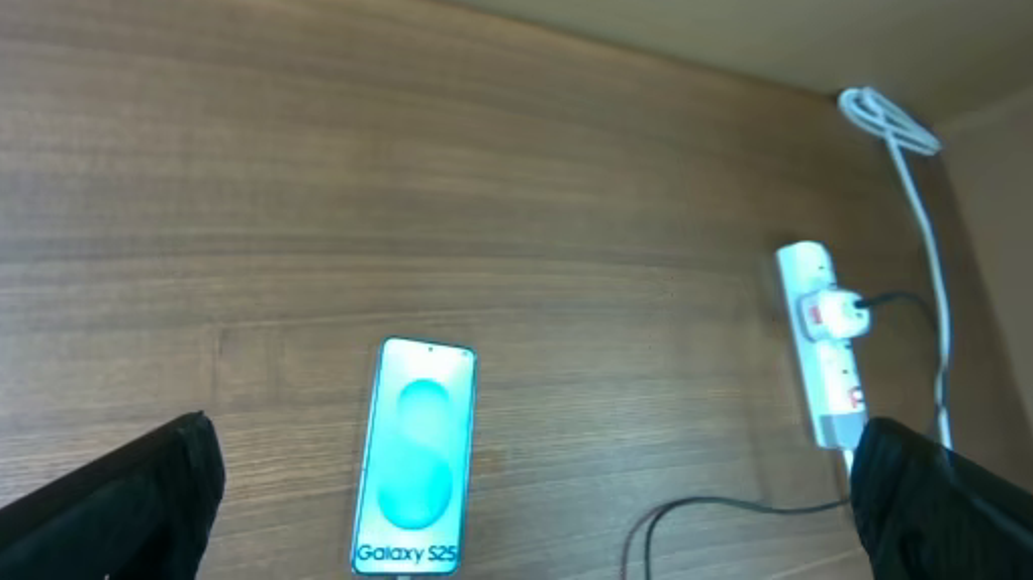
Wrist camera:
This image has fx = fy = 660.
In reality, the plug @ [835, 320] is 63 millimeters wide.
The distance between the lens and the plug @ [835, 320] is 618 millimeters.
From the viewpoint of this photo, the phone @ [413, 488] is 420 millimeters away.
